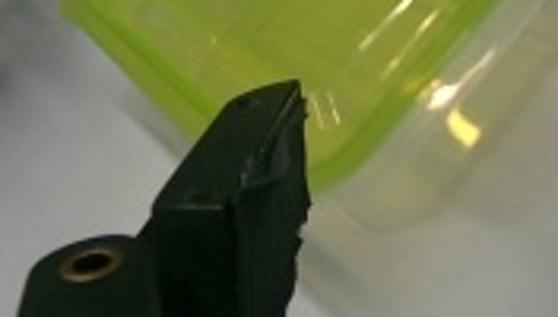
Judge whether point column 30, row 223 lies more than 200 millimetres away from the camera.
yes
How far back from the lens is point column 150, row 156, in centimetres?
26.4 centimetres
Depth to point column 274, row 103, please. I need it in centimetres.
9.5 centimetres
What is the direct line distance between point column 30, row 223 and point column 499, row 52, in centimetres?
18.9 centimetres
